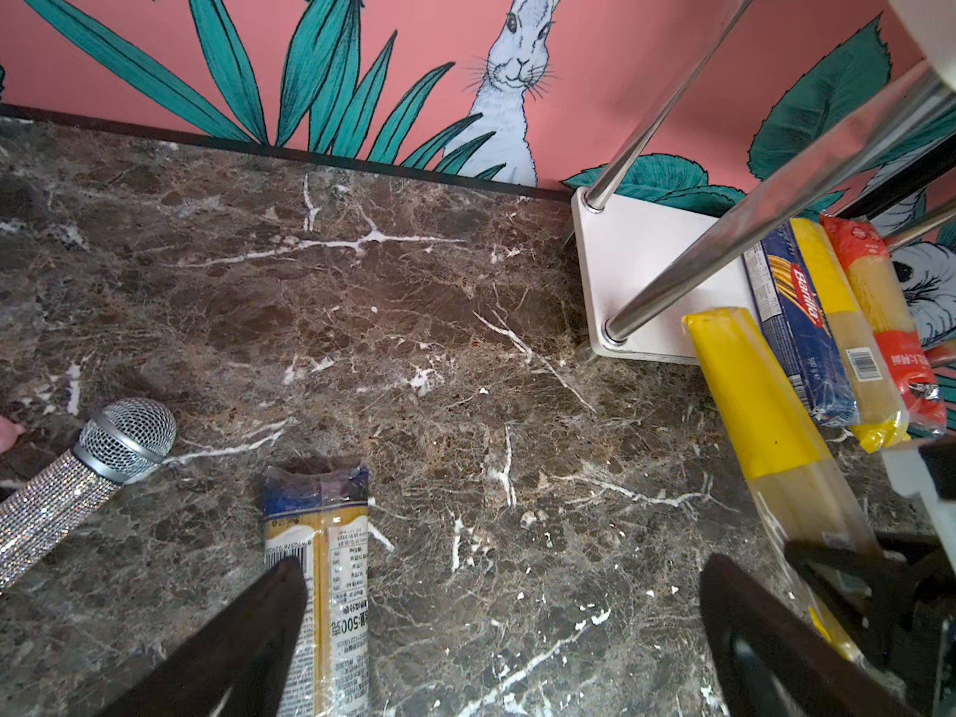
1. lateral delta fingertips to the glittery microphone
left 246 millimeters
2. How far forward of the tool tip is the glittery microphone, along the tool axis?
155 millimeters
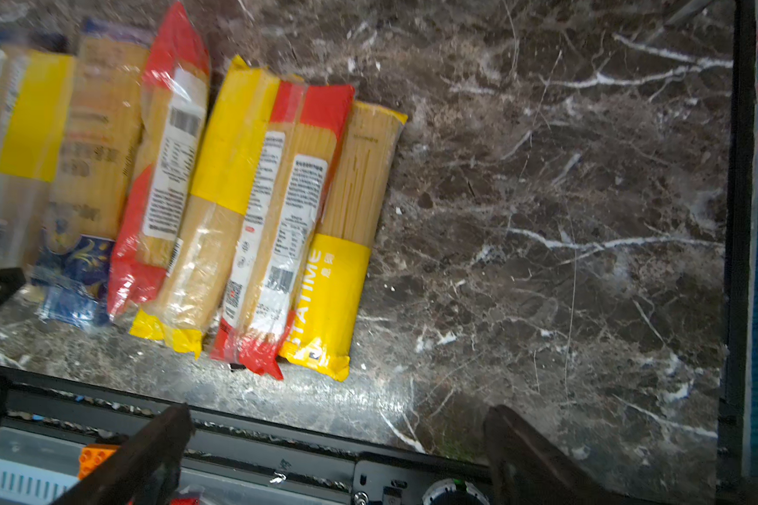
3. lateral delta fingertips to the pasta pack at (177, 73)
left 155 millimeters
4. How far forward of the tool tip is the pasta pack at (177, 73), along the tool axis?
277 millimeters
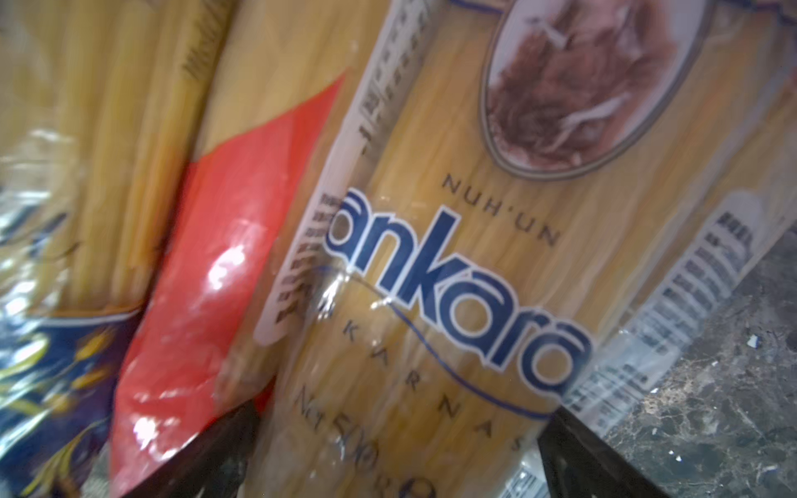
5. lateral delta fingertips to the pasta pack at (571, 203)
right 40 millimeters
